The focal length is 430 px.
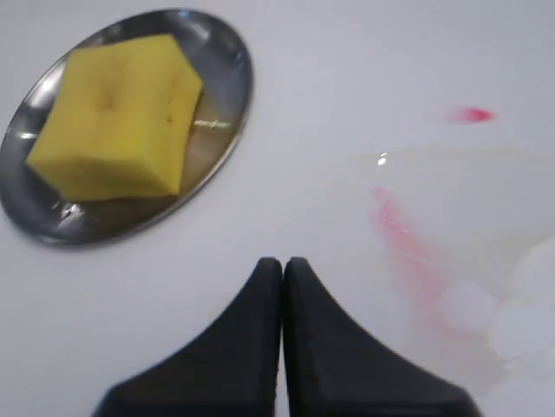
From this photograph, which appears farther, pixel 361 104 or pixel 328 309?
pixel 361 104

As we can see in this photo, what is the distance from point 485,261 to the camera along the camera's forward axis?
0.270 m

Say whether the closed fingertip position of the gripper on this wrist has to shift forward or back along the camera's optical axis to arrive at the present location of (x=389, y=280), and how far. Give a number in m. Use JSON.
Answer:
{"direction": "forward", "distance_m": 0.160}

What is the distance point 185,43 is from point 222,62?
0.185ft

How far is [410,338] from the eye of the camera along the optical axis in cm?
26.0

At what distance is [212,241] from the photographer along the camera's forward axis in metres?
0.325

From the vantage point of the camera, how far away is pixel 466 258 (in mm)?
273

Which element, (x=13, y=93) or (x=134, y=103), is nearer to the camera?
(x=134, y=103)

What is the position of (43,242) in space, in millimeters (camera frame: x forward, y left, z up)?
(364, 196, -44)

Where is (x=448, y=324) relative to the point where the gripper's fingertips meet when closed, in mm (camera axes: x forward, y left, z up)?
(139, -102, -46)

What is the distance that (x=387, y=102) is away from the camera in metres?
0.342

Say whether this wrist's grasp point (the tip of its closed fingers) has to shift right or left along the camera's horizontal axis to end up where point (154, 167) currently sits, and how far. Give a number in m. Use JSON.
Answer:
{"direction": "left", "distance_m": 0.094}

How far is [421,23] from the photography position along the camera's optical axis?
366mm

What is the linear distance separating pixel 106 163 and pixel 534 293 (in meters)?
0.296

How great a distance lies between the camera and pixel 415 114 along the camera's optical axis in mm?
331

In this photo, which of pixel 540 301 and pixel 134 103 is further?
pixel 134 103

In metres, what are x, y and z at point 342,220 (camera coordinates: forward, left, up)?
(0.307, -0.048, -0.021)

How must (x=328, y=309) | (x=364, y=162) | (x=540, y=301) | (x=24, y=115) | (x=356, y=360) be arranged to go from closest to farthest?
(x=356, y=360) → (x=328, y=309) → (x=540, y=301) → (x=364, y=162) → (x=24, y=115)

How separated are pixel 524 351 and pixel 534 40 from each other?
23.1 cm

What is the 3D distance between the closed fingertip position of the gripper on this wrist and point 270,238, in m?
0.194

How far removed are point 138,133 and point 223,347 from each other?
0.272 metres

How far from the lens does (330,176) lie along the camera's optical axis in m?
0.326

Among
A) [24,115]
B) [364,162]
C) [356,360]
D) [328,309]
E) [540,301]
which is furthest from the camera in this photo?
[24,115]

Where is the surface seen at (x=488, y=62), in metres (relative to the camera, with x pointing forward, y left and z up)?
(0.333, -0.164, 0.099)

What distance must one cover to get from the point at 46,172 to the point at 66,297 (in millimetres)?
99

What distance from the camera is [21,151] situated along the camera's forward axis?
417 mm

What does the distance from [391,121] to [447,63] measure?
0.067m
